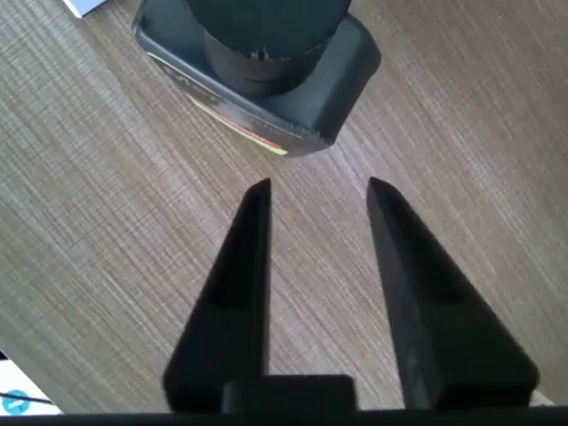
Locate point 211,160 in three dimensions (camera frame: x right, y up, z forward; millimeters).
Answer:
(-35, 26, 187)

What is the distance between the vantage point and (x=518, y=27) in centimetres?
19.6

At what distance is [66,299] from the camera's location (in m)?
0.185

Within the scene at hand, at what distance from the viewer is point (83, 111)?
0.589 feet

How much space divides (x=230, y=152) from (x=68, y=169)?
0.076 meters

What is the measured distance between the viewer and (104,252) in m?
0.185

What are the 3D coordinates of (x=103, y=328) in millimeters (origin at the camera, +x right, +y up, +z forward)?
(-88, -56, 188)

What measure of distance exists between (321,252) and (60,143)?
0.134m

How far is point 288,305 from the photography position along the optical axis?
196 mm

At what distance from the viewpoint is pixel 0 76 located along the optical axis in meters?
0.175

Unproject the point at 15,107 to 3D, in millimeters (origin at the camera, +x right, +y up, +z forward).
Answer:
(-123, 49, 176)

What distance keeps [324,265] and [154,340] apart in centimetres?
9.2

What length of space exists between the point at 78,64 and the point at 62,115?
0.025m

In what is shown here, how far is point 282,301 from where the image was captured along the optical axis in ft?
0.642

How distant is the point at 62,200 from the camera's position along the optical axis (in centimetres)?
18.2

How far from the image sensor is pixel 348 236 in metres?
0.196

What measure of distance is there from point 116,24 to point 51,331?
14.9cm

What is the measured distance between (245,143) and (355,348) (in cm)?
11.9
